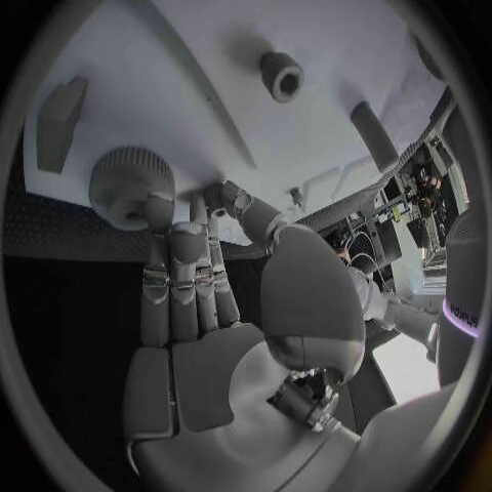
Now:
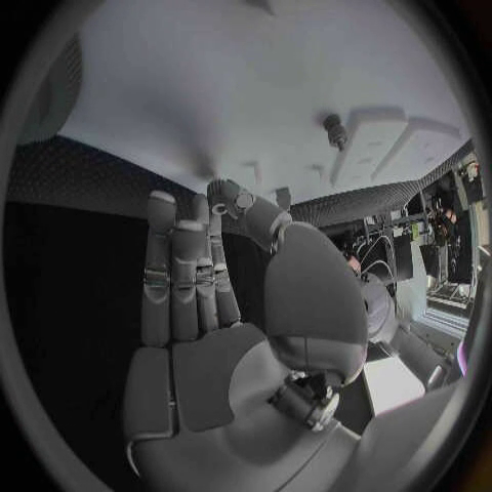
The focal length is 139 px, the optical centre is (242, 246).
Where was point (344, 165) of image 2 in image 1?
[309, 202]
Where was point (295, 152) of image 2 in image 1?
[276, 207]
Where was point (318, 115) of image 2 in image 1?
[286, 191]
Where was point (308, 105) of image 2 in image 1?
[280, 190]
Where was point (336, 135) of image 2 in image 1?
[296, 199]
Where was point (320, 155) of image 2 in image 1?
[291, 203]
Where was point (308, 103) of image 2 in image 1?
[279, 189]
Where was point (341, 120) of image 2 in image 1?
[300, 187]
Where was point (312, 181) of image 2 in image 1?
[289, 215]
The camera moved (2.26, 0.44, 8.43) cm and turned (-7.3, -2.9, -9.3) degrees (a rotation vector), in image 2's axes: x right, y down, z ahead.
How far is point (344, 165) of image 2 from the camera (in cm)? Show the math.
In image 1: (309, 202)
Lens distortion: too large to triangulate
Estimated depth ~ 11.7 cm
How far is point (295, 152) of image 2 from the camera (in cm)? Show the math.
In image 1: (276, 207)
Lens distortion: too large to triangulate
Estimated depth ~ 10.5 cm
